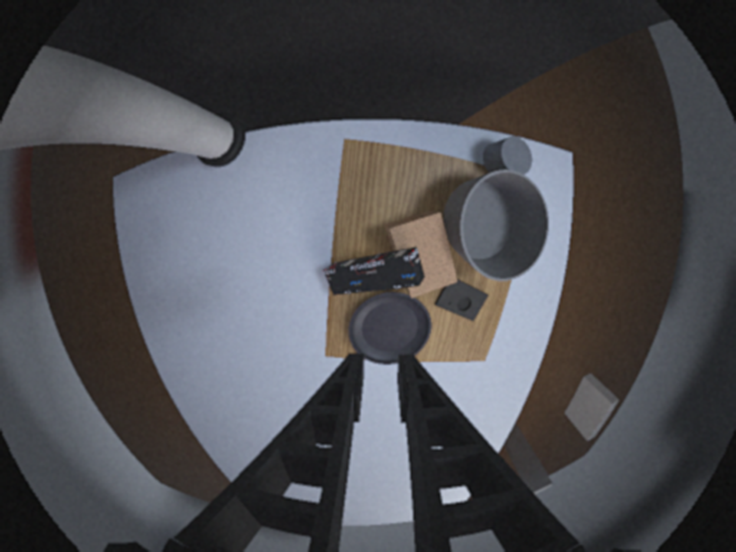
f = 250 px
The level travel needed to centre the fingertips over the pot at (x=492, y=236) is 20 cm.
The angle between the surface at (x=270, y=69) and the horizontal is 90°.
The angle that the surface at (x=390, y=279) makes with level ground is 31°.
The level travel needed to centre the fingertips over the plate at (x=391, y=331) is 15 cm.
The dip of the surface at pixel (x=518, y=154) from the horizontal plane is 0°.
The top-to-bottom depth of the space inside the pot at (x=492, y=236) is 8 cm.
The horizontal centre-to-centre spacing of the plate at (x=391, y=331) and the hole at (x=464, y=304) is 14 cm.
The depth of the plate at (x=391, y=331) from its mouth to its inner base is 1 cm.
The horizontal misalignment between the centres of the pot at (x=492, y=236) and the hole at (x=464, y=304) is 14 cm.
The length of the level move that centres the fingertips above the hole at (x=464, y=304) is 20 cm.
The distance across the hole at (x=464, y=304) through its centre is 3 cm.
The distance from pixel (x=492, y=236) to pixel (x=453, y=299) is 13 cm.
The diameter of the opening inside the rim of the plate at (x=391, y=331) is 13 cm.
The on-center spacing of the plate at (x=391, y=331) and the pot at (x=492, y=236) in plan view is 24 cm.
